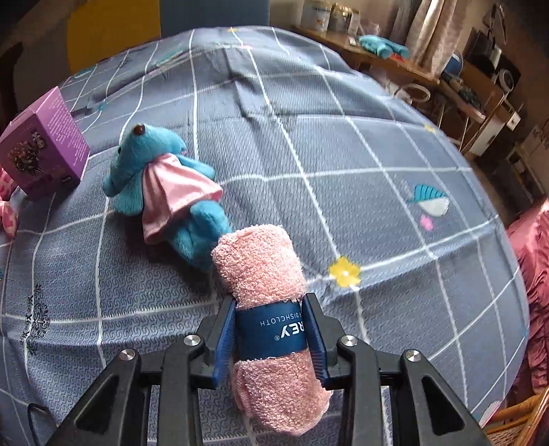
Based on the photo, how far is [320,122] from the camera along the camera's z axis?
26.6 centimetres

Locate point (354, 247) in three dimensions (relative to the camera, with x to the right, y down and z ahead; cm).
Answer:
(6.9, 2.0, 18.1)

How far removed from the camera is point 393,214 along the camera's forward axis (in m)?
0.204

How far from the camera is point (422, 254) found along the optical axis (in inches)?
7.17

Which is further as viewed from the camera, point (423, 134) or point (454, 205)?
point (423, 134)

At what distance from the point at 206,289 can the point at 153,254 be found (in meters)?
0.055

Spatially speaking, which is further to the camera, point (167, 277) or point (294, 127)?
point (294, 127)

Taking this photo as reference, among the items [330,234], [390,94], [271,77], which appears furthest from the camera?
[390,94]

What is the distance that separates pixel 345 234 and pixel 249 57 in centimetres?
33.3

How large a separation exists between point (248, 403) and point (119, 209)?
0.535 feet

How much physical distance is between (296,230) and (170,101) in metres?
0.287

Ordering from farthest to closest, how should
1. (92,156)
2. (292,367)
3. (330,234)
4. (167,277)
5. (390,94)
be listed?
(390,94)
(92,156)
(330,234)
(167,277)
(292,367)

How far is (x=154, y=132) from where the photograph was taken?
0.152 metres

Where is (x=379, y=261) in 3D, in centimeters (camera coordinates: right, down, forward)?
(9.2, 3.2, 17.5)

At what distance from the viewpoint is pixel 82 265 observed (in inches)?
5.63

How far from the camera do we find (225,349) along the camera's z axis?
0.077 metres

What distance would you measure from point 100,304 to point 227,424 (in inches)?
5.33

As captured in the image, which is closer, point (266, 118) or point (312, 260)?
point (312, 260)

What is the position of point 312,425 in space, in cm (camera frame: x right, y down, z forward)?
(2.2, 11.0, 8.0)

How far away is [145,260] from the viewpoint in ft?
0.509

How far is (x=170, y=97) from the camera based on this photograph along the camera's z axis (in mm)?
286

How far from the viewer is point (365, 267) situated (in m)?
0.170

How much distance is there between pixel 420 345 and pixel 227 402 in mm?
161
